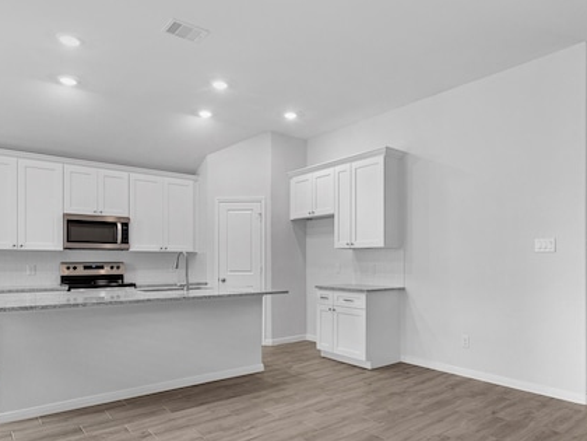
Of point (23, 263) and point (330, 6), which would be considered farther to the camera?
point (23, 263)

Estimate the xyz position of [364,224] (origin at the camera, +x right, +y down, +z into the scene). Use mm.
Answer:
(845, 59, 5071)

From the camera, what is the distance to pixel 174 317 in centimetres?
406

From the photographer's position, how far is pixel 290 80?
4.52 metres

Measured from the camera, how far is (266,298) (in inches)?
236

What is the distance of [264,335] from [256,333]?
4.98ft

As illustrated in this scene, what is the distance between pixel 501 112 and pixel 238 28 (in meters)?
2.54

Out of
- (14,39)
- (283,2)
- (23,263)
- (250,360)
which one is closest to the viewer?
(283,2)

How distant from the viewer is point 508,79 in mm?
4091

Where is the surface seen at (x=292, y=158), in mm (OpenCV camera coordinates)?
(6, -893, 6482)

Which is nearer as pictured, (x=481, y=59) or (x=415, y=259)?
(x=481, y=59)

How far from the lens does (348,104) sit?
5160 millimetres

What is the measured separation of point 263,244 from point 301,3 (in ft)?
11.8

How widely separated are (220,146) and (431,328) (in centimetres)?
391

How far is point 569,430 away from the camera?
2843mm

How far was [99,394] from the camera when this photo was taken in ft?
11.9

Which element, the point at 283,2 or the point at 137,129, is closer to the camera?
the point at 283,2

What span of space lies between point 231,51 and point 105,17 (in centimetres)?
99

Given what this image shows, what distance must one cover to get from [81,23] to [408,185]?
3.47m

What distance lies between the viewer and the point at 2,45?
3.85 meters

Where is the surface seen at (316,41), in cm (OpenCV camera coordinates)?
(20, -147, 370)

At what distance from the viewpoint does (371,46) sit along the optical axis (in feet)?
12.4

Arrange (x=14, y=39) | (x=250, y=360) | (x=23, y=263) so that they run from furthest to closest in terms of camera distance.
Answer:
(x=23, y=263), (x=250, y=360), (x=14, y=39)
